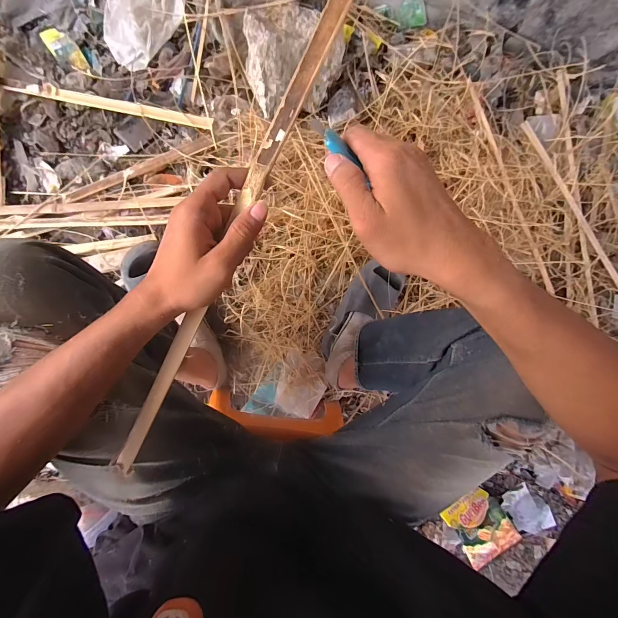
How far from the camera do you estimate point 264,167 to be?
0.27 meters

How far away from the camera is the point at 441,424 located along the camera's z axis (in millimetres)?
359

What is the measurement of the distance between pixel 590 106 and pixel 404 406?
3.268 ft

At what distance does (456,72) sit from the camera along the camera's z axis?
792 mm

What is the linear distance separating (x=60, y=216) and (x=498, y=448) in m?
0.87

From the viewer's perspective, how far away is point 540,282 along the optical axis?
83.9 centimetres

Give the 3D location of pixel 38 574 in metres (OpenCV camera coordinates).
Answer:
(-0.192, 0.189, 0.227)

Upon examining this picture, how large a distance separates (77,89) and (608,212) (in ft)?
4.34

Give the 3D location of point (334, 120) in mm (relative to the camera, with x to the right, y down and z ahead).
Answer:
(58, -426, 720)

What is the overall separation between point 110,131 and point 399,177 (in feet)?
2.46

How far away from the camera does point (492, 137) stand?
788 millimetres

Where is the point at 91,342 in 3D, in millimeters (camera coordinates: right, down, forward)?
(-180, 28, 264)

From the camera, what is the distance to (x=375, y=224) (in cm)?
22.7

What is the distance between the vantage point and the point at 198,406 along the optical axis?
1.452 feet

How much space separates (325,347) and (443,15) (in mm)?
846

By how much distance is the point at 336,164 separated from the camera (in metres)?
0.25

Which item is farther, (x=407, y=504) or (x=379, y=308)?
(x=379, y=308)

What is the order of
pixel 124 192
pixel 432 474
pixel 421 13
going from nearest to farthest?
pixel 432 474, pixel 124 192, pixel 421 13

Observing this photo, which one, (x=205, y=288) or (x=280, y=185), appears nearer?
(x=205, y=288)

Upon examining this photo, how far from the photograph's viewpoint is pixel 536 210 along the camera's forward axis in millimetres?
816

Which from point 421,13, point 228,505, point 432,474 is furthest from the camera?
point 421,13

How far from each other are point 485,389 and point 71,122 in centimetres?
92.6

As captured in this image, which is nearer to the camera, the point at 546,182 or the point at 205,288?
the point at 205,288
